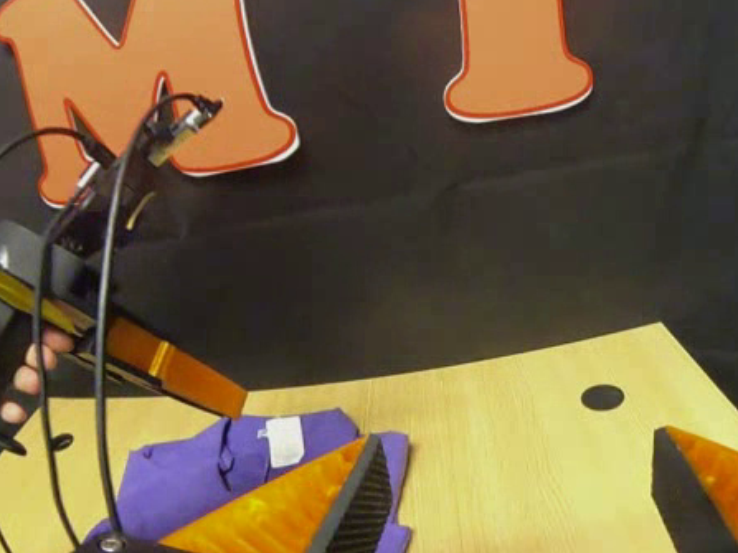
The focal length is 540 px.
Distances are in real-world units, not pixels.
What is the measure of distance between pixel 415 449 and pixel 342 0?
1.870ft

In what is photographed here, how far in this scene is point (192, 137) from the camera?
1.770 feet

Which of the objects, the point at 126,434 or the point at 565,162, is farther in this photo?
the point at 126,434

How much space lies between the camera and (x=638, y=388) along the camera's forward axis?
1.981 ft

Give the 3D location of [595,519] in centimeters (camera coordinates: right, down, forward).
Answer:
(20.2, 27.9, 43.8)

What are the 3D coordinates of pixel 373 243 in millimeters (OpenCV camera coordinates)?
(5, -44, 625)

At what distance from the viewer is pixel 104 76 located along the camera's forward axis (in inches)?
19.61

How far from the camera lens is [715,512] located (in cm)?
8.7

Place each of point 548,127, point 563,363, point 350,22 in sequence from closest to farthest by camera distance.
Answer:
point 350,22, point 548,127, point 563,363

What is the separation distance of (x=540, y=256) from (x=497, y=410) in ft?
0.762

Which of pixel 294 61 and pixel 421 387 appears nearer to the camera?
pixel 294 61

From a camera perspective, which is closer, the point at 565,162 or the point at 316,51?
the point at 316,51

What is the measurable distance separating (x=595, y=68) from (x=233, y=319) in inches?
22.53

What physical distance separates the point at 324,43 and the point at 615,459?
584 mm

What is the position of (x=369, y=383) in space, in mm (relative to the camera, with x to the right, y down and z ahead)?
(-5, 181, 781)

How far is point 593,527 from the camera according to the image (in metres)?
0.428

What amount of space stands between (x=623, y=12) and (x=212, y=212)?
0.521 m

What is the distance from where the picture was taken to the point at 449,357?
745 mm

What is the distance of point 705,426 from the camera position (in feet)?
1.637

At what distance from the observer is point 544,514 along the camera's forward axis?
1.531 feet

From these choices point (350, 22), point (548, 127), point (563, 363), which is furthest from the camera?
point (563, 363)

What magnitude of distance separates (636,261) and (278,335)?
1.632 ft

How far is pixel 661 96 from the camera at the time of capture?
0.490 meters
